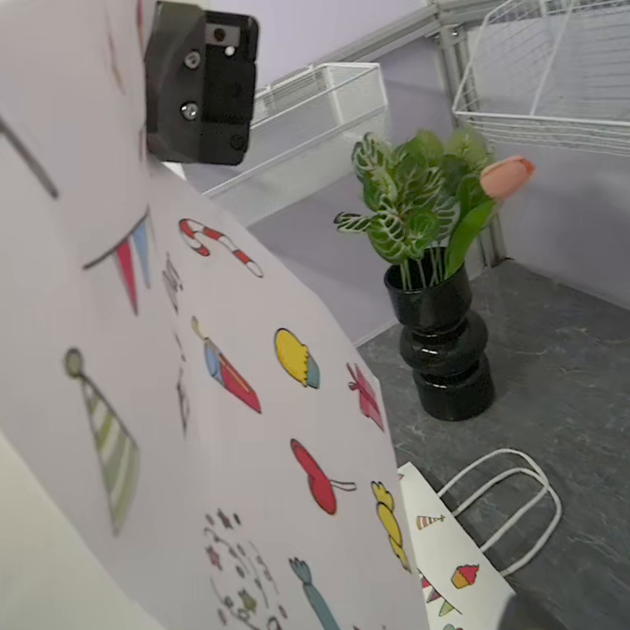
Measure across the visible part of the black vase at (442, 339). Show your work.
Real span ≈ 9.9 cm
Endpoints: (400, 349), (486, 329)
Apparent span = √((486 − 400)² + (349 − 329)²) = 88 px
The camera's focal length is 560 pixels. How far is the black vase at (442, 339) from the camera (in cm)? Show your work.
Depth = focal length × real span / apparent span = 560 × 9.9 / 88 = 63.0 cm
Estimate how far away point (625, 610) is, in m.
0.449
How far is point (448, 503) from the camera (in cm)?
59.3
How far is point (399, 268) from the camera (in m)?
0.637
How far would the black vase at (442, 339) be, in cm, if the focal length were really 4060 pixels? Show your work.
Depth = focal length × real span / apparent span = 4060 × 9.9 / 88 = 456.8 cm
